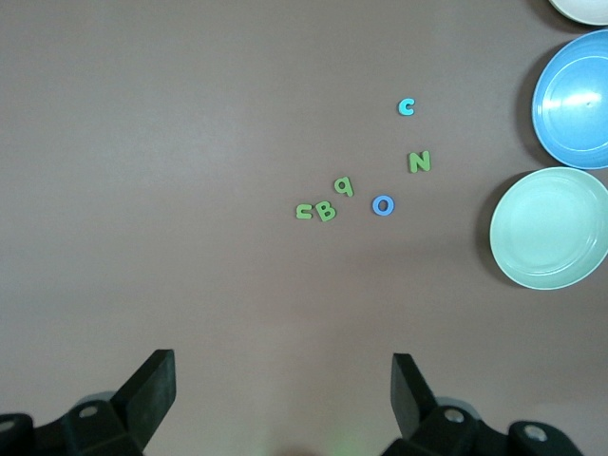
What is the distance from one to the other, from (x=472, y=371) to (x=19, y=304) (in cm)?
81.2

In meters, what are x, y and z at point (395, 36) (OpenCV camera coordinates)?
(0.134, -0.296, 0.554)

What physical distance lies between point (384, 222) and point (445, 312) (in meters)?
0.19

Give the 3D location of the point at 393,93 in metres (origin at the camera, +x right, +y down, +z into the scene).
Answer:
(0.134, -0.215, 0.568)

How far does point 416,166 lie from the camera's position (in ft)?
1.92

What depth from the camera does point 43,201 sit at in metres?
0.61

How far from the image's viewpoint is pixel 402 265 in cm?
61.9

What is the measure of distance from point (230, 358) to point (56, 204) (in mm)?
394

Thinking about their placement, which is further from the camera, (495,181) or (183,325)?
(183,325)

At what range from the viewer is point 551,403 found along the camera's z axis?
0.66 meters

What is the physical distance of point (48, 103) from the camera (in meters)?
0.58

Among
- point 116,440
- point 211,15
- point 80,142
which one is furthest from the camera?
point 80,142

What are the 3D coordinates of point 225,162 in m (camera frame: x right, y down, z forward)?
(-0.131, -0.111, 0.592)

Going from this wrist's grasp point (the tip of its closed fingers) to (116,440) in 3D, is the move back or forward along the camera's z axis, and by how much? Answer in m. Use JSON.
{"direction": "back", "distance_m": 0.073}

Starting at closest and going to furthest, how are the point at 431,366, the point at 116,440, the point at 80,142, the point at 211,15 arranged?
the point at 116,440
the point at 211,15
the point at 80,142
the point at 431,366

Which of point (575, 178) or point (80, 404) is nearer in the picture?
point (80, 404)

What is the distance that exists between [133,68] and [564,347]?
858 mm

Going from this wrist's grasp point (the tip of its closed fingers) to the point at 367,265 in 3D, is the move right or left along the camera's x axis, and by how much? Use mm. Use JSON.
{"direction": "right", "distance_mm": 111}

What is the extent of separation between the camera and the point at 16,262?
629 mm

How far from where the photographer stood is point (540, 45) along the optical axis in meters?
0.55

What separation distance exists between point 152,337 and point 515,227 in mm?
647

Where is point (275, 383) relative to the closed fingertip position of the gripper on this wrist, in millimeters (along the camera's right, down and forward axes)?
(-46, 212, 501)

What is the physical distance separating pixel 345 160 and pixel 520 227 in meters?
0.30

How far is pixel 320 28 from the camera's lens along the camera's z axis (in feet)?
1.81

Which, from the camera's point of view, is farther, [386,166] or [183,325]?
[183,325]

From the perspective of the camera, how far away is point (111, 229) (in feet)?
2.02

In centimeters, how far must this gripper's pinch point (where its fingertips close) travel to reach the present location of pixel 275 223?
45.4
